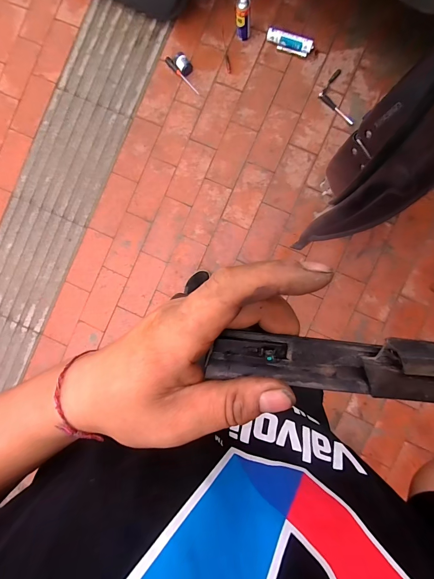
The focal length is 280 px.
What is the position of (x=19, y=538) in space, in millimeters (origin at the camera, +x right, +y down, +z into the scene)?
(-104, 131, 149)

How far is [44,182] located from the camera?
1.449 meters

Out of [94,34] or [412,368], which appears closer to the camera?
[412,368]

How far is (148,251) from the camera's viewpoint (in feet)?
4.688

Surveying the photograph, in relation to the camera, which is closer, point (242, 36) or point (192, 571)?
point (192, 571)

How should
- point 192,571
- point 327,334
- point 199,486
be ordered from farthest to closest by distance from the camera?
point 327,334, point 199,486, point 192,571

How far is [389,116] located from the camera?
36.1 centimetres

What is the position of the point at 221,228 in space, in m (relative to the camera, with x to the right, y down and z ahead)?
(0.025, -0.301, 1.401)

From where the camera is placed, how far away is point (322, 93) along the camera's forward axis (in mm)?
1336

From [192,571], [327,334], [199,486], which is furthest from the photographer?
[327,334]

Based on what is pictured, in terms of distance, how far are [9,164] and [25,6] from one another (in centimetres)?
84.5

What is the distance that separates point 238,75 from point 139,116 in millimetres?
528

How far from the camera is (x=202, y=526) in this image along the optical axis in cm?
15.7

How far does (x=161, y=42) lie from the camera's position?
1425 millimetres

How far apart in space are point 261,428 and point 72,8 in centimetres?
214.7

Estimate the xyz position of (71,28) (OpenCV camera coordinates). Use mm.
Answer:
(-755, -1350, 1472)

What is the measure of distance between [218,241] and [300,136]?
63.5 cm

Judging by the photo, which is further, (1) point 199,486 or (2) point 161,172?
(2) point 161,172

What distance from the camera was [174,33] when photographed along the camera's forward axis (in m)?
1.416

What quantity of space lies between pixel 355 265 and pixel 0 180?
1835 millimetres

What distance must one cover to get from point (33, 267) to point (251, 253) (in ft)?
3.670

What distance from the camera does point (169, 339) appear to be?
0.133 metres

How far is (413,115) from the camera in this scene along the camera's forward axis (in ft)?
1.027
